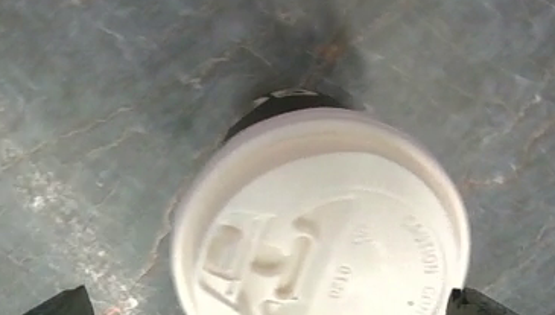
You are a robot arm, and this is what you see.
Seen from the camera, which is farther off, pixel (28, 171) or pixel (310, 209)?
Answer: Pixel (28, 171).
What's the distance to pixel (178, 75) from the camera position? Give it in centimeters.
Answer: 28.6cm.
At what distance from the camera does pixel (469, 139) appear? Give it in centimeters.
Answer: 30.4cm.
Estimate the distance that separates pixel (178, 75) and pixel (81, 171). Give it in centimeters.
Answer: 6.2cm.
